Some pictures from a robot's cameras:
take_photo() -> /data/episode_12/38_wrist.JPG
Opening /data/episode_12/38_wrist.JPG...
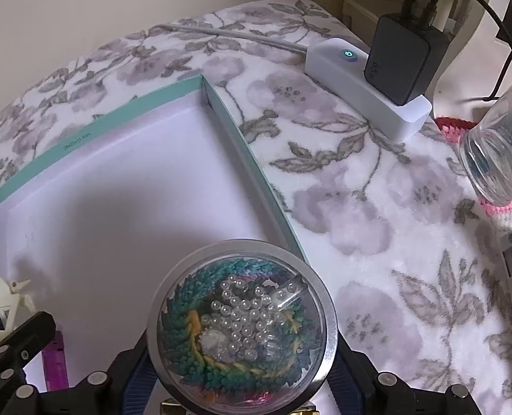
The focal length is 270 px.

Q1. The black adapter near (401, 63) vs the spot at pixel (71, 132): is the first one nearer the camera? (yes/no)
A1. Yes.

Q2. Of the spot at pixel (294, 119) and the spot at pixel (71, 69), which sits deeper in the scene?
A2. spot at pixel (71, 69)

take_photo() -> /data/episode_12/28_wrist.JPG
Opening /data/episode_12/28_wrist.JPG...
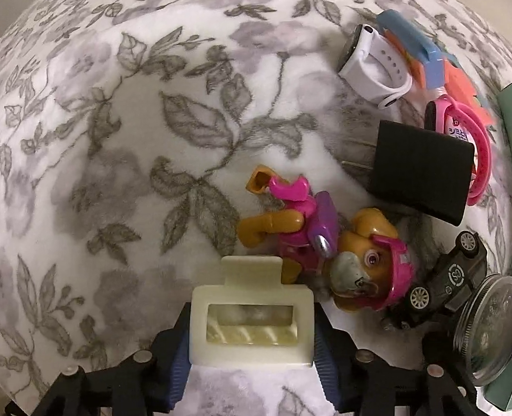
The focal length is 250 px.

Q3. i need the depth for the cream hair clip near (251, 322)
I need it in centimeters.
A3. 9.4

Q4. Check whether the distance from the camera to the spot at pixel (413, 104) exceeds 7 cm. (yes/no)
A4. Yes.

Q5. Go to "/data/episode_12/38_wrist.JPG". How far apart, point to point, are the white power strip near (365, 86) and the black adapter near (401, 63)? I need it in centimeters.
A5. 4.4

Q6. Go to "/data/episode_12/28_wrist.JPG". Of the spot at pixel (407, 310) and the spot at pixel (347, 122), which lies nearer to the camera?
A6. spot at pixel (407, 310)

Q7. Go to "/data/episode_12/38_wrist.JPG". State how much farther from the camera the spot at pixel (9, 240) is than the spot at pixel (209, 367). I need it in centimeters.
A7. 9.0

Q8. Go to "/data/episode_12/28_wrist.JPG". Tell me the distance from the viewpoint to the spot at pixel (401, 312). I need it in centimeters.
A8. 9.3

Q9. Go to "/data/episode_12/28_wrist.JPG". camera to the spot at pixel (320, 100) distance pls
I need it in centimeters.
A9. 14.0

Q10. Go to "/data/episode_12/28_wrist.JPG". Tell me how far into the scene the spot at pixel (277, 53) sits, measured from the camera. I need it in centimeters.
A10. 14.8

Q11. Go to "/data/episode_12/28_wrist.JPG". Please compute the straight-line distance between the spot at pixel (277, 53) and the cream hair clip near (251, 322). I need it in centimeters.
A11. 16.2

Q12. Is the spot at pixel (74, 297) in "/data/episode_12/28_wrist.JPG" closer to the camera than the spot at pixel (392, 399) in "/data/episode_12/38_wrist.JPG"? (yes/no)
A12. No.

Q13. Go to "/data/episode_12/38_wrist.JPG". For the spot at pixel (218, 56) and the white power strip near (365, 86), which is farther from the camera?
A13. spot at pixel (218, 56)

